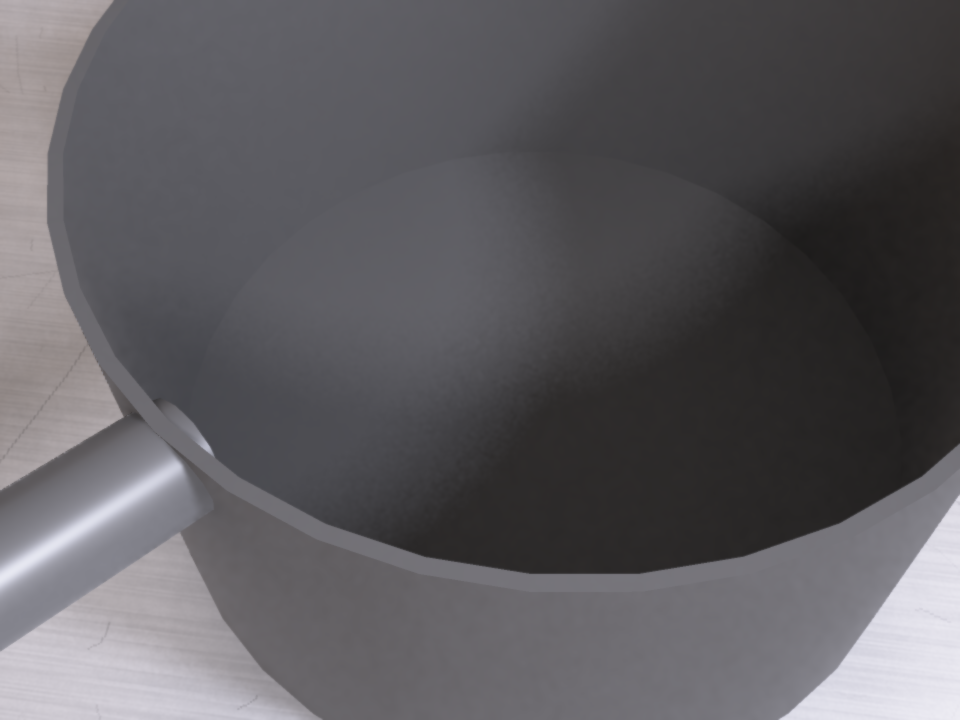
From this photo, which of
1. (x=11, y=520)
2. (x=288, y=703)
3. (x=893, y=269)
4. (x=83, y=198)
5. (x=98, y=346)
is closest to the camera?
(x=11, y=520)

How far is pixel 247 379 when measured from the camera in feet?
1.19

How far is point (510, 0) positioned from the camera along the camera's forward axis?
0.36m

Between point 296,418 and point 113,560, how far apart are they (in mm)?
138

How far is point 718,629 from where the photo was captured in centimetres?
22.8

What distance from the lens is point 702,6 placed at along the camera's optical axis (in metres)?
0.35

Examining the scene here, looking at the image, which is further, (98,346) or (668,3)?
(668,3)

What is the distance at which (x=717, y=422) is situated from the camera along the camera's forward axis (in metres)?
0.35

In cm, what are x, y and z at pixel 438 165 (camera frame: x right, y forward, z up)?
(-1.3, 40.4, 5.9)

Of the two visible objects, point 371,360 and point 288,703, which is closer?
point 288,703

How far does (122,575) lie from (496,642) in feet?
0.46

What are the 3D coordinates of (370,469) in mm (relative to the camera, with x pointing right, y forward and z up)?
(-28, 346, -28)

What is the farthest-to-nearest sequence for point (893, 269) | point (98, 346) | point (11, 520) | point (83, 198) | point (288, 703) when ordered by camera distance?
point (893, 269), point (288, 703), point (83, 198), point (98, 346), point (11, 520)

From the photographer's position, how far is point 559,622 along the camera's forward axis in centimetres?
21.8

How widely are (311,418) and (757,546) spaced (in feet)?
0.39

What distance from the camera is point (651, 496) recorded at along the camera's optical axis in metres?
0.34

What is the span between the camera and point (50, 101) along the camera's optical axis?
424 millimetres

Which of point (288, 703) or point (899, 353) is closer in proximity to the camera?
point (288, 703)

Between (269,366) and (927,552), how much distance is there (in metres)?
0.18

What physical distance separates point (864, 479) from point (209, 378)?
0.17m

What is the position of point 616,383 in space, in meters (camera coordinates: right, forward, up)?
(0.037, 0.360, -0.006)

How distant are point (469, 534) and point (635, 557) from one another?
0.04m

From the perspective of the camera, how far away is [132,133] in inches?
11.70
